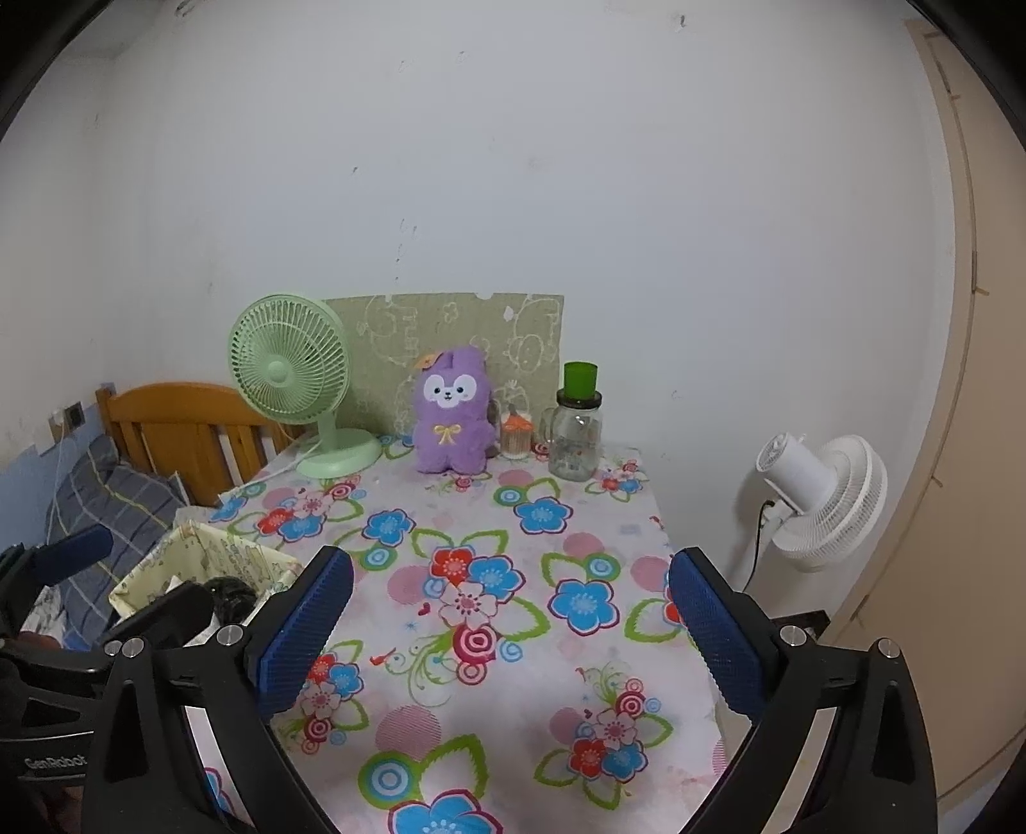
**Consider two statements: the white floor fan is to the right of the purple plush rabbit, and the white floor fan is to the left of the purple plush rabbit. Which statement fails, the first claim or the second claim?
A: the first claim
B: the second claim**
B

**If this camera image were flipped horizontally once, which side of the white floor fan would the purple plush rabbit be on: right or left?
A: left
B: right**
B

